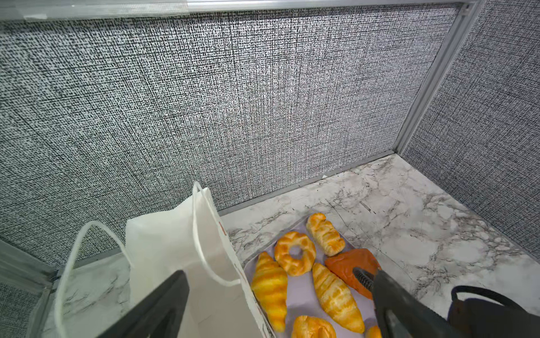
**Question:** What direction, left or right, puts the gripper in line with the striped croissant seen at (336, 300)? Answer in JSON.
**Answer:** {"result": "right"}

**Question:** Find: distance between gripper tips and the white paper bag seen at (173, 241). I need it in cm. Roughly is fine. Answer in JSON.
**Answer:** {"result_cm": 22}

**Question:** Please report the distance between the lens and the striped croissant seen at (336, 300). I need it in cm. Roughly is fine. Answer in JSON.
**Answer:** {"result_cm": 39}

